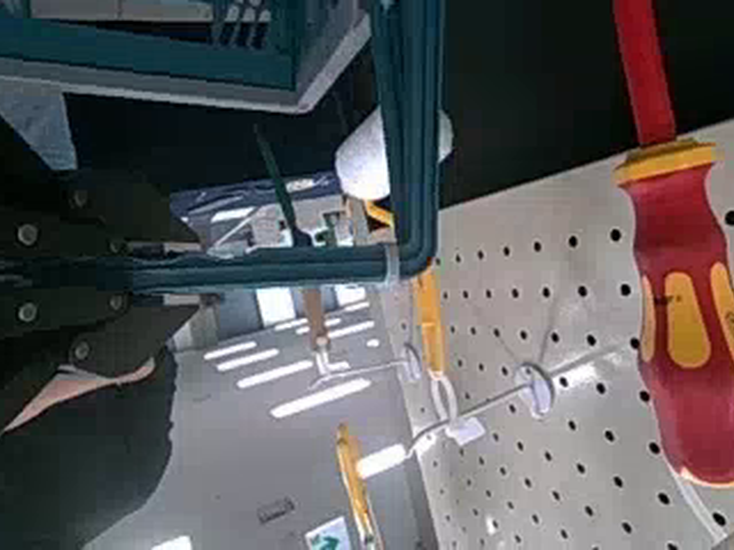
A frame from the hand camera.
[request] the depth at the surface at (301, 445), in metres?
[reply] 3.559 m
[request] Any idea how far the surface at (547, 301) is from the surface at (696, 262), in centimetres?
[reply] 17.5 cm
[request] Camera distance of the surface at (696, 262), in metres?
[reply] 0.125 m
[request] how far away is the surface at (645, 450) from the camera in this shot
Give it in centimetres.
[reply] 25.3 cm
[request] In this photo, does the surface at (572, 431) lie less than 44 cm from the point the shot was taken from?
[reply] yes
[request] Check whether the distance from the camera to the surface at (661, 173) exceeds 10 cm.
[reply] yes
